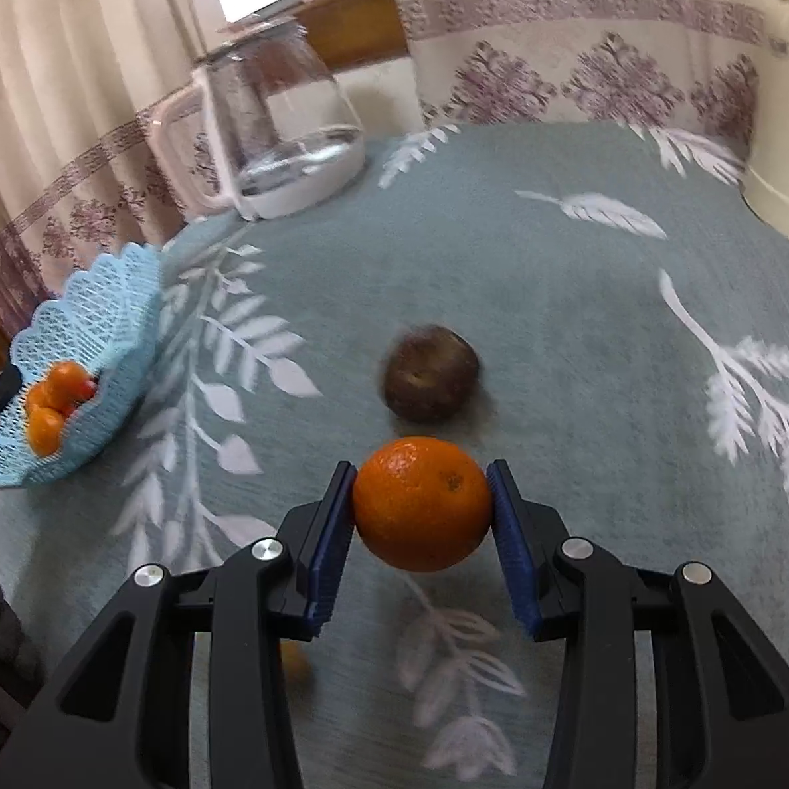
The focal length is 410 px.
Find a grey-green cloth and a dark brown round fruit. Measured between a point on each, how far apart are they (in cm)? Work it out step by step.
Grey-green cloth: at (718, 394), depth: about 14.1 cm
Dark brown round fruit: at (431, 370), depth: about 16.3 cm
Gap across the image: about 12.4 cm
Depth gap = 16.3 - 14.1 = 2.2 cm
Total distance = sqrt(gap across the image^2 + depth gap^2) = sqrt(12.4^2 + 2.2^2) = 12.6 cm
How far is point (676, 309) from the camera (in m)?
0.18
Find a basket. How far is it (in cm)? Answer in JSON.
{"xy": [102, 326], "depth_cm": 27.5}
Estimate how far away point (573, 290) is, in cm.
20.1
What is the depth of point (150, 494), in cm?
17.5
